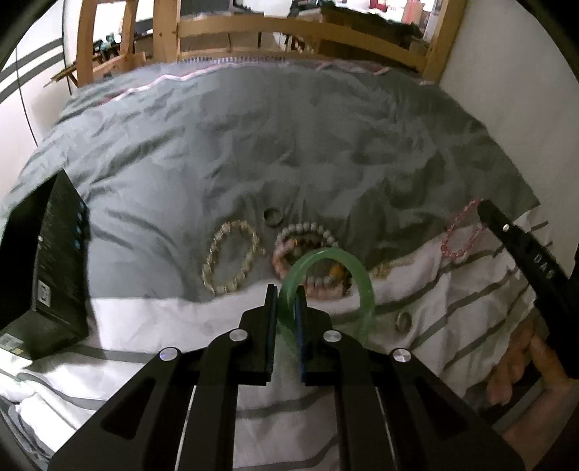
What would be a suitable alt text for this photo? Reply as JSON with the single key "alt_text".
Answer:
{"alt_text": "A gripper holds a green ring above a bed with beaded bracelets lying on grey and striped bedding."}
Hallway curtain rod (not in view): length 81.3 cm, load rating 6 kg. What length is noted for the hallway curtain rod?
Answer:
The hallway curtain rod's length is noted as 81.3 cm.
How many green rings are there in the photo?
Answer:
One green ring
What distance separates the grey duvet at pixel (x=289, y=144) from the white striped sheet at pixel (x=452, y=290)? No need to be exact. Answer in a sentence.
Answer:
The straight-line distance between the grey duvet at pixel (x=289, y=144) and the white striped sheet at pixel (x=452, y=290) is 27 centimetres.
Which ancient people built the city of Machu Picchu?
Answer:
The Inca
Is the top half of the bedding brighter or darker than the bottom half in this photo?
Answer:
The top half of the bedding looks darker than the bottom half.
